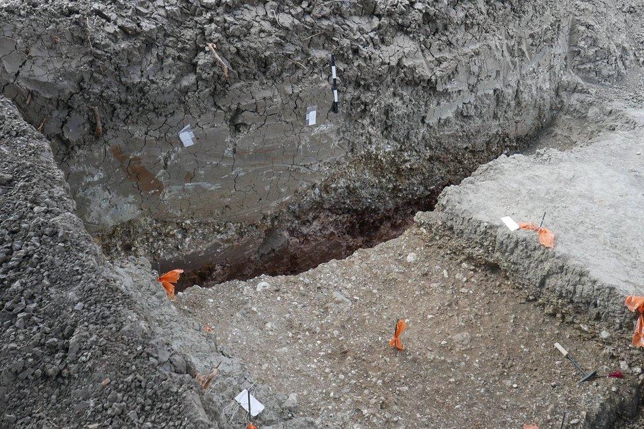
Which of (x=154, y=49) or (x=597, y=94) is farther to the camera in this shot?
(x=597, y=94)

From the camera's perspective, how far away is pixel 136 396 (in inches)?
80.2

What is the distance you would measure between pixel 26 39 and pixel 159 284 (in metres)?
2.06

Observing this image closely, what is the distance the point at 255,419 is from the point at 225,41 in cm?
302

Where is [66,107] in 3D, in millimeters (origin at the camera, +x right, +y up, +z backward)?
(-1965, 826, -4094)

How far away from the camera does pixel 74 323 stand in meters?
2.20

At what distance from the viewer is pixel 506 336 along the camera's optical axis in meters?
3.62

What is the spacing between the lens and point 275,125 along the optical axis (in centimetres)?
474

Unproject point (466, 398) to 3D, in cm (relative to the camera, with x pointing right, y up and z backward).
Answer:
(90, -116, -333)

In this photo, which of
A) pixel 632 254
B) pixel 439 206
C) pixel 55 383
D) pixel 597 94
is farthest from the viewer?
pixel 597 94

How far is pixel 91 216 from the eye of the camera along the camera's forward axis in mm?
4367

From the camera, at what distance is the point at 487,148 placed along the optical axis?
19.7 ft

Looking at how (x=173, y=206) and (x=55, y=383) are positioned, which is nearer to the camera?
(x=55, y=383)

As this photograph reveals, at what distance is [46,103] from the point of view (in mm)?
4012

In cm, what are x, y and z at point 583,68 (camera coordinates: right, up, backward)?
(313, 174, -636)

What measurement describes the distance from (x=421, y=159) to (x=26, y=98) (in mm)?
3618

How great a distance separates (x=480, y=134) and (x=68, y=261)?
4.66 m

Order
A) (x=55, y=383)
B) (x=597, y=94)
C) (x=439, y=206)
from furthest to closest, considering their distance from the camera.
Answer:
1. (x=597, y=94)
2. (x=439, y=206)
3. (x=55, y=383)

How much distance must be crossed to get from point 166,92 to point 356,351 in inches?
98.9

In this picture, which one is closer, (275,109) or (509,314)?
(509,314)

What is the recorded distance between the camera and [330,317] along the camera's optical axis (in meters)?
3.87

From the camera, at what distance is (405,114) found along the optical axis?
5.30 metres

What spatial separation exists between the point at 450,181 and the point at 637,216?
2.07m
